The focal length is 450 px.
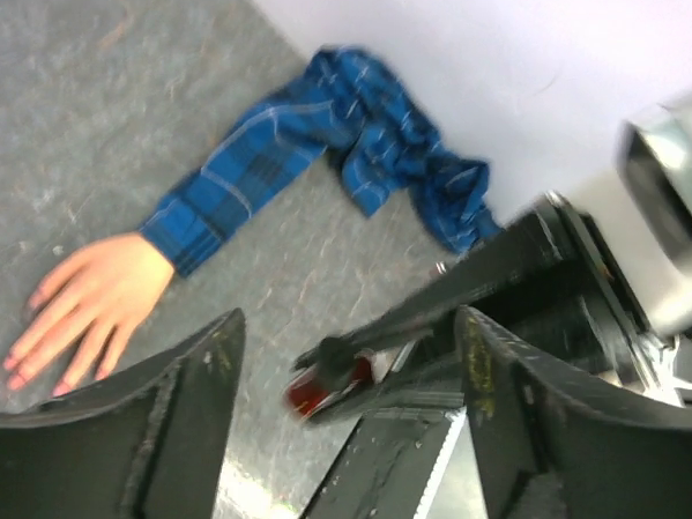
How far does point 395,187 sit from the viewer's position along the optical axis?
73.4 cm

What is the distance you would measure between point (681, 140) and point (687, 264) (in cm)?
4.2

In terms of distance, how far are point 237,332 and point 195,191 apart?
36.9 centimetres

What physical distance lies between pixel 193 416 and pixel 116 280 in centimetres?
36.3

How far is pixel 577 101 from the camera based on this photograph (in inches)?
25.24

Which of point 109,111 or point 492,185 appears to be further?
point 492,185

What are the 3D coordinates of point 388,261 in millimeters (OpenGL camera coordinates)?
(63, -4, -665)

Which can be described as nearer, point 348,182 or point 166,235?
point 166,235

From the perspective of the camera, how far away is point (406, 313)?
0.19 m

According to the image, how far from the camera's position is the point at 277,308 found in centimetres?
53.6

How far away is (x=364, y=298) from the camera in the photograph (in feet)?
2.01

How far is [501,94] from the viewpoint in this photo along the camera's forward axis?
68.9 centimetres

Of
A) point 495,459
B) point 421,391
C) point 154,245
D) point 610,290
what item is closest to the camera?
point 495,459

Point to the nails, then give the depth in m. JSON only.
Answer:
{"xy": [14, 362], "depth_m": 0.372}

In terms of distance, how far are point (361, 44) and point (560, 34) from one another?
1.016 feet

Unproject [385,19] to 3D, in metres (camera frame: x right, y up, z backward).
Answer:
(0.062, 0.378, -0.709)

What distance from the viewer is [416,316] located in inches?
7.29

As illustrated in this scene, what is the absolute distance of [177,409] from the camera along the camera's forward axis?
0.09m
